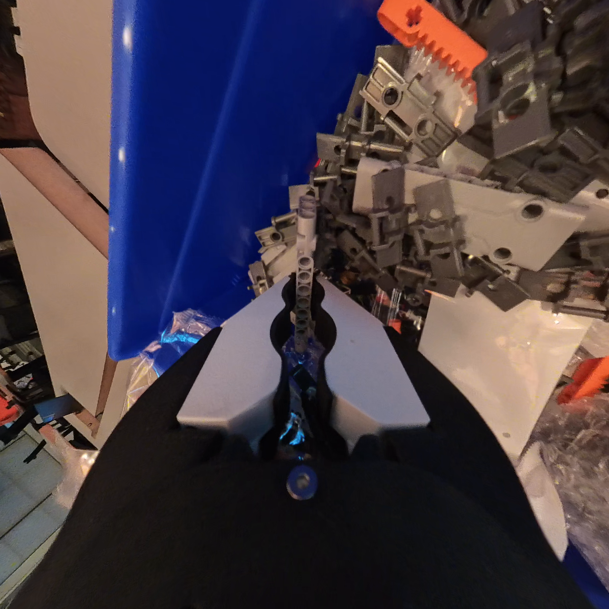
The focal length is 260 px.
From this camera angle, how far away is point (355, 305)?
0.107 meters

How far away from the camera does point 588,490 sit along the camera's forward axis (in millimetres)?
110

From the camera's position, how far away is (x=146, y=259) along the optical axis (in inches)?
3.72

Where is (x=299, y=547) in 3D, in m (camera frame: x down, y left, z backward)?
(0.039, 0.001, -0.041)

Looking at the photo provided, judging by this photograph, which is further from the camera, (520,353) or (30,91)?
(30,91)

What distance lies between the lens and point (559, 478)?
0.120 meters

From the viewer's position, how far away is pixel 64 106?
0.205 meters

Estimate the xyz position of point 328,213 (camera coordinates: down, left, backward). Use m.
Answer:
(-0.041, -0.011, -0.115)

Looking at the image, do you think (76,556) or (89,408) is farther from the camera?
(89,408)

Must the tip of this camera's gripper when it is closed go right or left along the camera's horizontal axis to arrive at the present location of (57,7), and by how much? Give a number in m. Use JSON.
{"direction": "left", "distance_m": 0.159}

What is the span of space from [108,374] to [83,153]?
1.108 ft

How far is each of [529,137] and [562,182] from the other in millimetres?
20

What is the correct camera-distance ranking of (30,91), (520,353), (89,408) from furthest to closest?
(89,408), (30,91), (520,353)

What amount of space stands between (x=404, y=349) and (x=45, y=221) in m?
0.334

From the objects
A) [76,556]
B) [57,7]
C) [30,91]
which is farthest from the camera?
[30,91]

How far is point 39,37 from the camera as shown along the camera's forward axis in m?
0.182

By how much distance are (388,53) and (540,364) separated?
0.133 metres

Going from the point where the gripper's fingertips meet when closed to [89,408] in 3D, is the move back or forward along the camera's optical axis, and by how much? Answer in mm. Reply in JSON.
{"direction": "forward", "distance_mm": 496}

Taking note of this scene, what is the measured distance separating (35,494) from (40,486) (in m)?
0.117

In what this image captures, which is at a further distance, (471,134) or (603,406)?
(603,406)

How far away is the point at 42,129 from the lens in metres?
0.230

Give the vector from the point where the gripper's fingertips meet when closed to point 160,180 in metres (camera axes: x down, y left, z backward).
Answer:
(-0.020, 0.041, 0.079)

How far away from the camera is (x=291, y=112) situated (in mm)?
89

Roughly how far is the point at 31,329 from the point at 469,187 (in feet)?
8.287

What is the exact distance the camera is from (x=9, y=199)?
25.3 cm

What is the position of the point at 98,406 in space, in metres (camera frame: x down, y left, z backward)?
(0.237, 0.479, -0.593)

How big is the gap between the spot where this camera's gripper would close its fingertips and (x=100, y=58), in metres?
0.200
